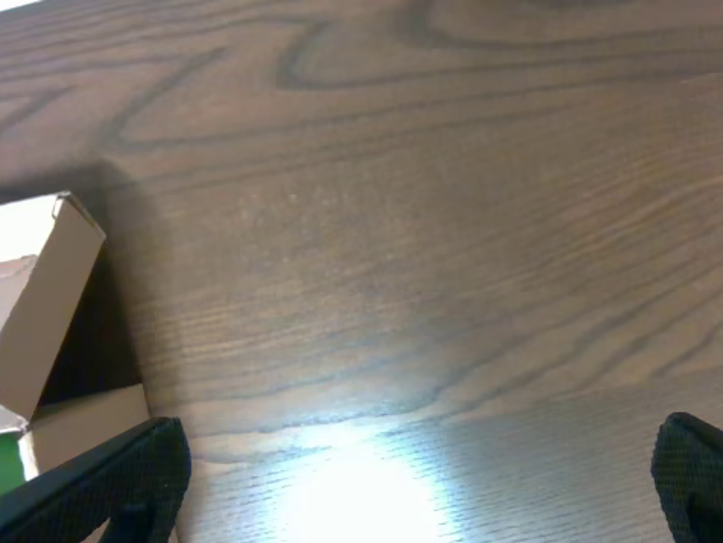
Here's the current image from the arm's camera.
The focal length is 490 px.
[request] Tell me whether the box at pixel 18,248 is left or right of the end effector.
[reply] Left!
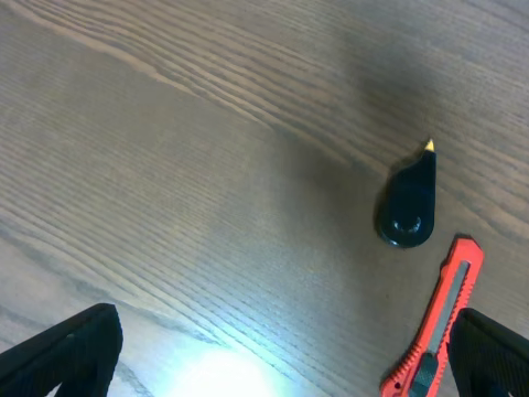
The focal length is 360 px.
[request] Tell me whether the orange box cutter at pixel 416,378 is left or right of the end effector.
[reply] Right!
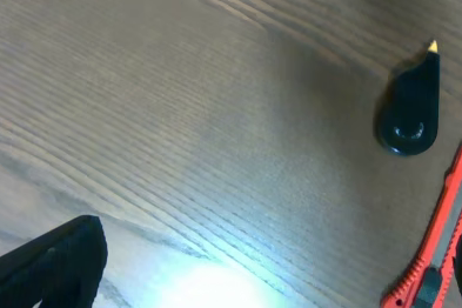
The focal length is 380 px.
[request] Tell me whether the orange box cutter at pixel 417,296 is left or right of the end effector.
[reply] Right!
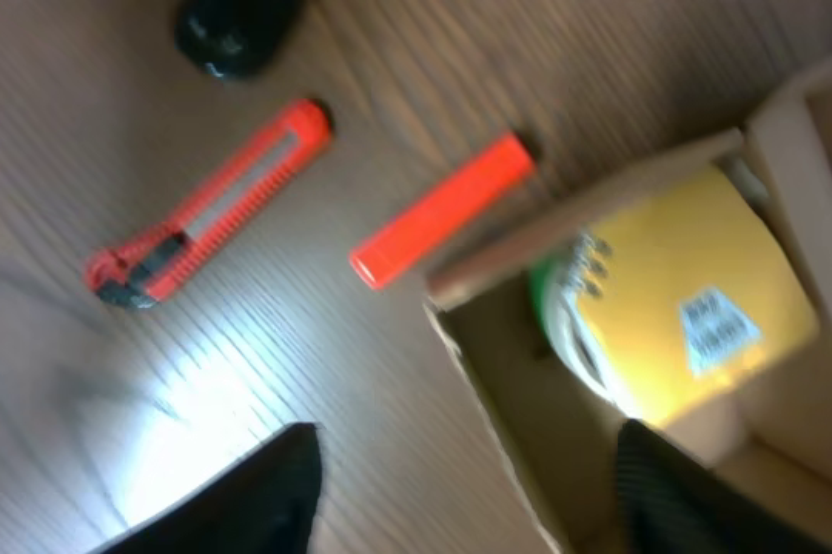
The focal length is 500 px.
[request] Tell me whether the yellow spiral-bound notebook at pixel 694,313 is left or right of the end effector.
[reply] Right!
